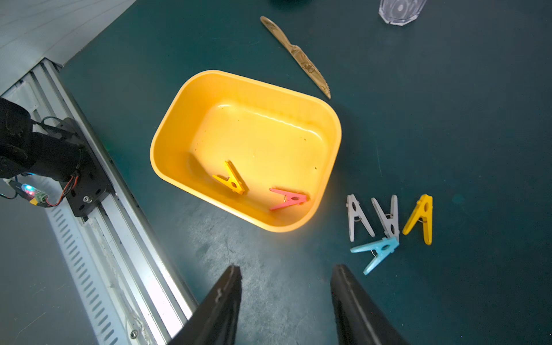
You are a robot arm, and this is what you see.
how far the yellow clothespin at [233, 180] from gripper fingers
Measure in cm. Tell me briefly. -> 21.8 centimeters in a straight line.
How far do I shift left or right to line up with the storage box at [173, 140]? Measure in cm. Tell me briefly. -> Best guess: 17.0 centimeters to the left.
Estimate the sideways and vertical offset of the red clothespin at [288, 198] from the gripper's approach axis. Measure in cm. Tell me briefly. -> You'd move 0.8 centimeters to the right and 7.3 centimeters down.
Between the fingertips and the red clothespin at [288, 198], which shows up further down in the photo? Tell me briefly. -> In the photo, the fingertips appear further down.
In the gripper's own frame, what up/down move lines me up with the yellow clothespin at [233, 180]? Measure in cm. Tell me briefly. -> It's 5.9 centimeters down.
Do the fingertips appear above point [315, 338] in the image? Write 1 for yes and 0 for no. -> 1.
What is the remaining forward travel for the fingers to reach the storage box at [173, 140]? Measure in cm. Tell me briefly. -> About 22.5 centimeters along the axis.
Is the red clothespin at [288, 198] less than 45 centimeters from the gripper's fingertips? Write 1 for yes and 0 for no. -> 1
